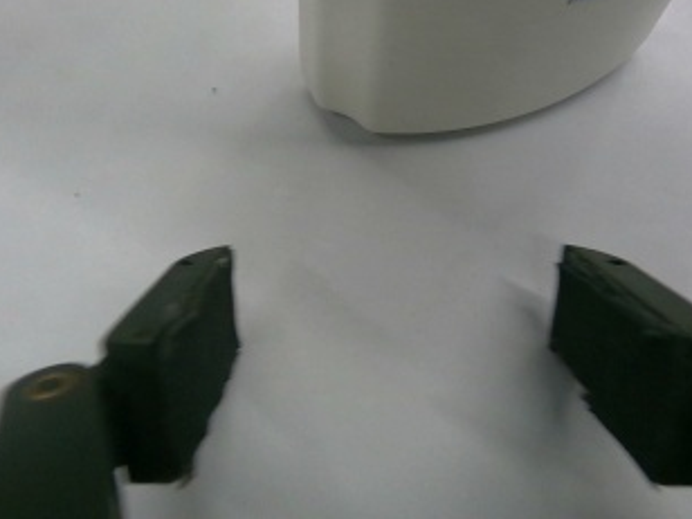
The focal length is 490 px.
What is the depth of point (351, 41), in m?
0.106
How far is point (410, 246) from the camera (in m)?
0.116
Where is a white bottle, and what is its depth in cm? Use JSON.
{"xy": [436, 55], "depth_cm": 10.4}
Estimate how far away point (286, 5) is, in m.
0.154
